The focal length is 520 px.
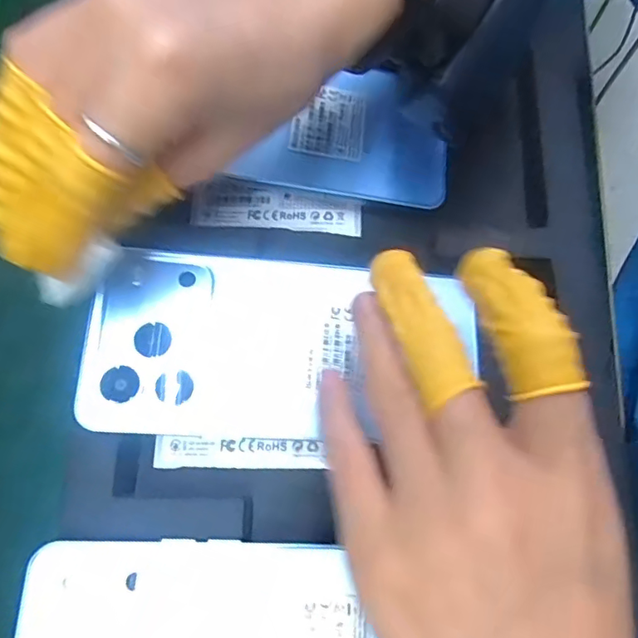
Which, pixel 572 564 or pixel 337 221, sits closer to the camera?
pixel 572 564

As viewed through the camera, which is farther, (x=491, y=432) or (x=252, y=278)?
(x=252, y=278)

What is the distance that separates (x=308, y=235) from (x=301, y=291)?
0.140ft

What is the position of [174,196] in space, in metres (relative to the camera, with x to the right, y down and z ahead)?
(-0.051, -0.043, 0.183)

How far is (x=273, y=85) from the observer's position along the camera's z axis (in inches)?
6.64

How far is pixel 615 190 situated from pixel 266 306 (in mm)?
1286

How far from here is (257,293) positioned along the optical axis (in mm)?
222

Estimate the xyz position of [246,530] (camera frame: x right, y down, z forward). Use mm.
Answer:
(-27, 79, 194)

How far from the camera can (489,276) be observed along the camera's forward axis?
0.151 meters

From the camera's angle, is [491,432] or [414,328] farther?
[414,328]

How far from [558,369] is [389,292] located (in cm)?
6.3

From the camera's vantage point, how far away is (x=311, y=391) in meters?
0.213

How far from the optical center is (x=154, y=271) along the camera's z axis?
21.7cm

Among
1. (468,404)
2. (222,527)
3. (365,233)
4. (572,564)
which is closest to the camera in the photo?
(572,564)

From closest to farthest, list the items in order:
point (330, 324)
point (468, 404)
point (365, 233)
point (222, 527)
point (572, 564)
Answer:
1. point (572, 564)
2. point (468, 404)
3. point (222, 527)
4. point (330, 324)
5. point (365, 233)

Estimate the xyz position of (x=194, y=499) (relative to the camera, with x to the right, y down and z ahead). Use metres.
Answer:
(-0.048, 0.069, 0.200)

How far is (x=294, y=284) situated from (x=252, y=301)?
0.77 inches

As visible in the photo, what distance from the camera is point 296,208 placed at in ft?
0.847

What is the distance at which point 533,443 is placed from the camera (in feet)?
0.450

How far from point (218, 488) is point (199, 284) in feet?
0.272

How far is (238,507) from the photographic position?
7.76 inches

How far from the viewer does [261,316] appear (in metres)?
0.219

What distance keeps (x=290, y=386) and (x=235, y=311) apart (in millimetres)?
39
